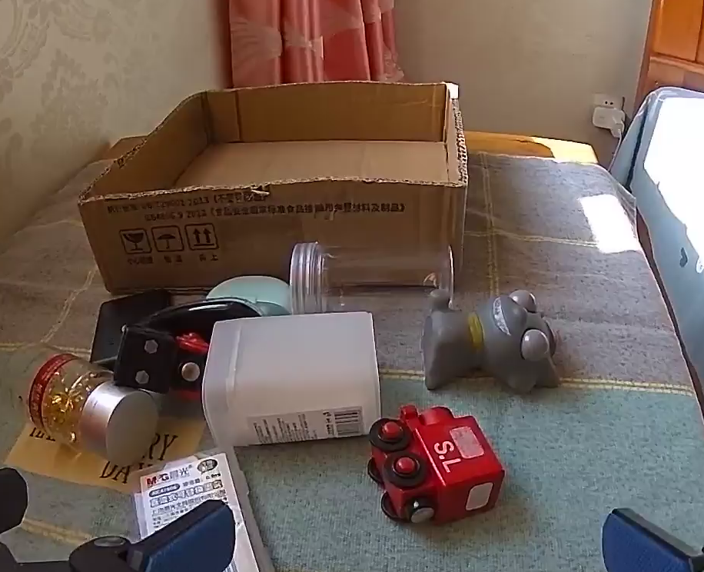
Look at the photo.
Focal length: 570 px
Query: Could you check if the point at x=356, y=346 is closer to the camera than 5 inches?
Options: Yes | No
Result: No
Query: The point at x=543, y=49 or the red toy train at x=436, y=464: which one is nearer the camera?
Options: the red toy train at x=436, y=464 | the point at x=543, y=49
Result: the red toy train at x=436, y=464
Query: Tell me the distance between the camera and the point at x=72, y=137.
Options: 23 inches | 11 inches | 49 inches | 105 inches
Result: 23 inches
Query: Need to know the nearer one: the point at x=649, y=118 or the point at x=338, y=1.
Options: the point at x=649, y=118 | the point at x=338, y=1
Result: the point at x=338, y=1
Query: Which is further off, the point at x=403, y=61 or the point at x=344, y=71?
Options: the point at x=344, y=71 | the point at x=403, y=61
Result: the point at x=403, y=61
